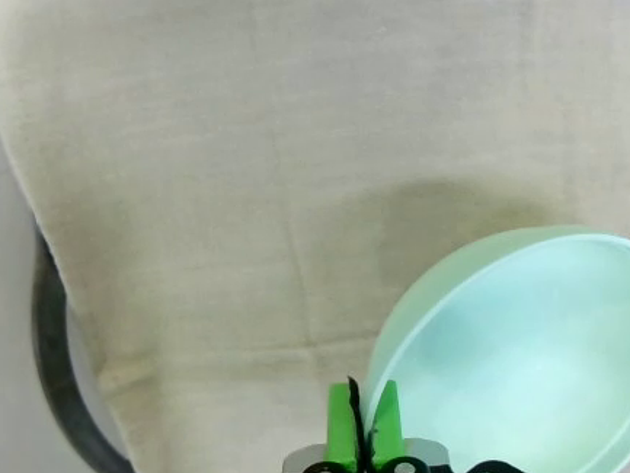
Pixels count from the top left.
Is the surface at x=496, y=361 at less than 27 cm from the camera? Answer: Yes.
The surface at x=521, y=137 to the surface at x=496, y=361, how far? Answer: I get 7.8 cm.
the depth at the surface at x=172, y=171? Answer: Estimated at 17.5 cm.
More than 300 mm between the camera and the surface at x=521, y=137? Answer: No.
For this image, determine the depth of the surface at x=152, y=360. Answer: The camera is 19.6 cm from the surface at x=152, y=360.
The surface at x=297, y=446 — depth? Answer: Roughly 21.3 cm from the viewpoint.
